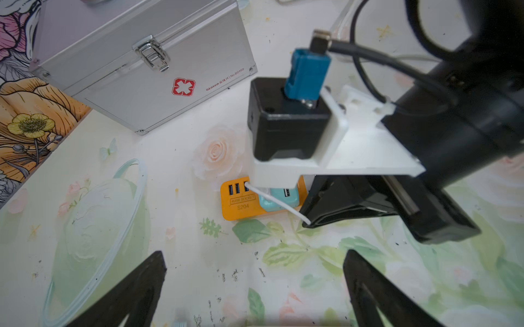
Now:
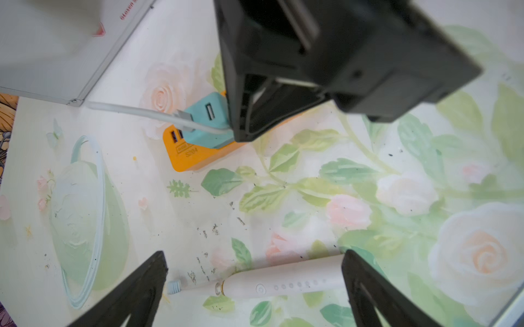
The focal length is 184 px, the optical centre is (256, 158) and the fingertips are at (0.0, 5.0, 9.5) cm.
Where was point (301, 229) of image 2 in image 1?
[316, 293]
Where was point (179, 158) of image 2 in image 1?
[230, 208]
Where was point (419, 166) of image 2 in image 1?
[419, 259]
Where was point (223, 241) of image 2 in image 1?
[240, 288]
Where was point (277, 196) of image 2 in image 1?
[299, 257]
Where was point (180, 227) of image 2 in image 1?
[200, 264]
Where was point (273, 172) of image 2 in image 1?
[299, 234]
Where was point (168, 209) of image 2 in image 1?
[193, 244]
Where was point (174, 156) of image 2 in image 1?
[226, 205]
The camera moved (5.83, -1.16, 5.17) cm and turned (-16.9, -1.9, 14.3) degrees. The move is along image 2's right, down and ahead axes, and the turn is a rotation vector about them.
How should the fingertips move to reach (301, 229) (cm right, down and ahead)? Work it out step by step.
Same point in image 1: (316, 293)
Lens distortion: small
With the camera's turn undone = (316, 293) rotated by (16.9, 1.9, -14.3) degrees = (336, 208)
Shift in x = 336 - 301 = 35 px
Pixels from centre = 336 - 256 = 80 px
Depth = (focal length * move right - pixels from centre * move ahead) / shift = (184 * 5.83 - 80 * 5.17) / 35 = (1072.72 - 413.6) / 35 = 659.12 / 35 = 18.8 cm
Right of the camera ~ 4.5 cm
Down from the camera ~ 6.8 cm
From the fingertips = (right, down, depth) - fingertips = (4.5, 6.8, 18.8) - (0.0, 5.0, 9.5) = (4.5, 1.8, 9.3) cm
Between the fingers? no
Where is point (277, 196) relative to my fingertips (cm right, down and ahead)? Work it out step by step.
Same point in image 1: (299, 257)
Lens distortion: small
With the camera's turn undone = (299, 257) rotated by (16.9, 1.9, -14.3) degrees = (316, 183)
Shift in x = 316 - 277 = 39 px
Pixels from centre = 316 - 256 = 60 px
Depth = (focal length * move right - pixels from centre * move ahead) / shift = (184 * 5.83 - 60 * 5.17) / 39 = (1072.72 - 310.2) / 39 = 762.52 / 39 = 19.6 cm
Right of the camera ~ 2.2 cm
Down from the camera ~ 3.8 cm
From the fingertips = (right, down, depth) - fingertips = (2.2, 3.8, 19.6) - (0.0, 5.0, 9.5) = (2.2, -1.2, 10.1) cm
Between the fingers? no
